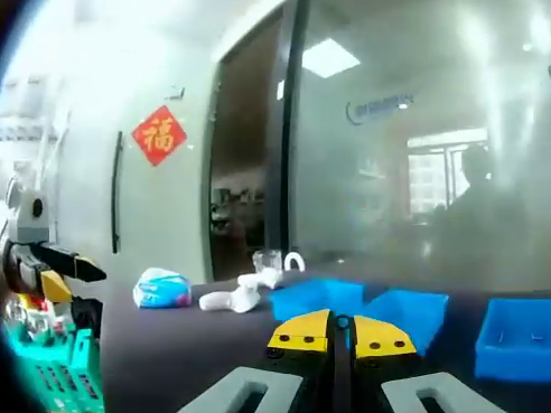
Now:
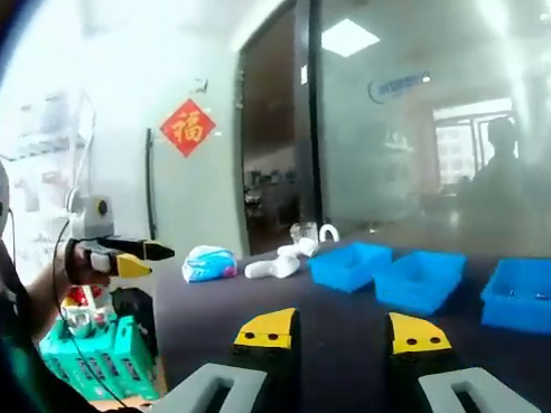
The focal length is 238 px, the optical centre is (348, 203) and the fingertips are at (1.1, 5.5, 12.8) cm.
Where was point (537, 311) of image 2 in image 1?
[538, 361]
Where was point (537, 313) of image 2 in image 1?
[538, 364]
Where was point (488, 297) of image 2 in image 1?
[483, 348]
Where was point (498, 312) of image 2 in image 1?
[495, 364]
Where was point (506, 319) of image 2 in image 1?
[504, 371]
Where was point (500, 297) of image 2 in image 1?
[497, 348]
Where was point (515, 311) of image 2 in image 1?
[515, 362]
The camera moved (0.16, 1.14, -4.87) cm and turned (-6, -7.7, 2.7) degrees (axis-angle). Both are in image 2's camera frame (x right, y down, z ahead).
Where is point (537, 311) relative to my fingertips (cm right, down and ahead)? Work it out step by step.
Same point in image 1: (538, 361)
Lens distortion: too large to triangulate
Depth by eye ≈ 20.3 cm
Right of the camera ≈ 23.5 cm
Down from the camera ≈ 13.5 cm
Offset = (right, down, depth) − fingertips = (23.5, 13.5, 20.3) − (1.1, 5.5, 12.8) = (22.4, 8.0, 7.5) cm
Is that point where the fingertips would close? no
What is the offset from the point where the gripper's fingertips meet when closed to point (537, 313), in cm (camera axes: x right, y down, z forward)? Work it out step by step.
Same point in image 1: (538, 364)
Lens distortion: too large to triangulate
Depth by eye ≈ 20.2 cm
Right of the camera ≈ 23.5 cm
Down from the camera ≈ 13.8 cm
Offset = (right, down, depth) − fingertips = (23.5, 13.8, 20.2) − (1.1, 5.5, 12.8) = (22.4, 8.3, 7.4) cm
Is that point where the fingertips would close? no
